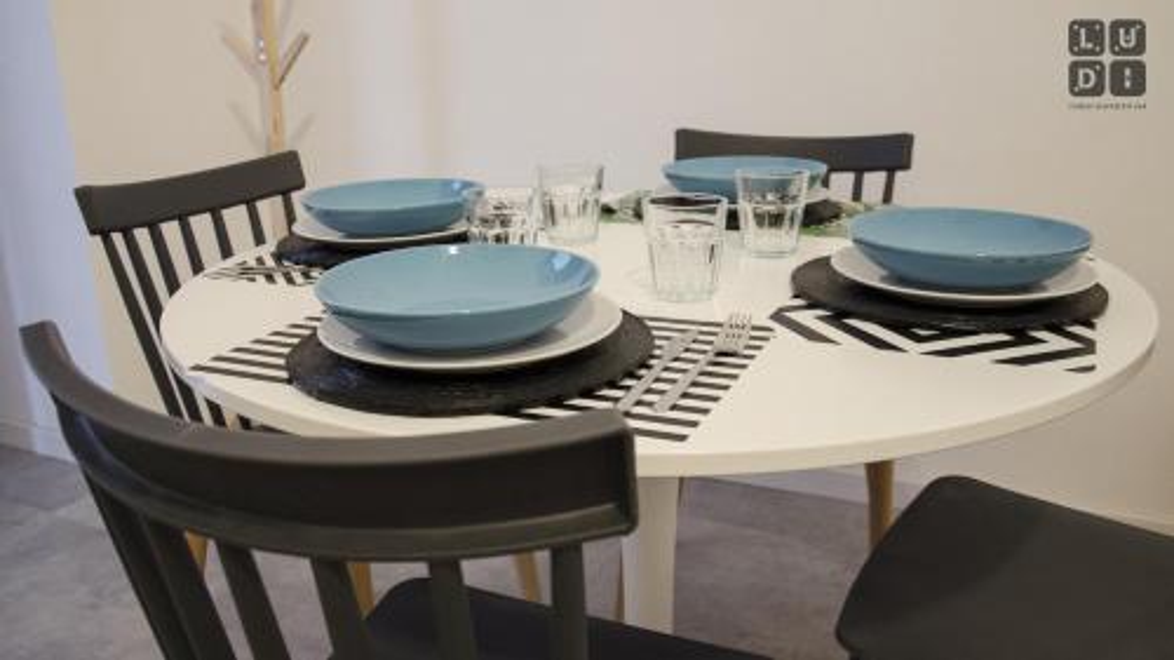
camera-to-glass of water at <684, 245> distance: 54.7 inches
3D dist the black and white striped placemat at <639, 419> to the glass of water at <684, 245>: 12.4 inches
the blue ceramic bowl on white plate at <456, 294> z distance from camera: 52.7 inches
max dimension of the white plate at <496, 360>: 9.6 inches
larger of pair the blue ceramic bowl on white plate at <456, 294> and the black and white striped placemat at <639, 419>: the black and white striped placemat
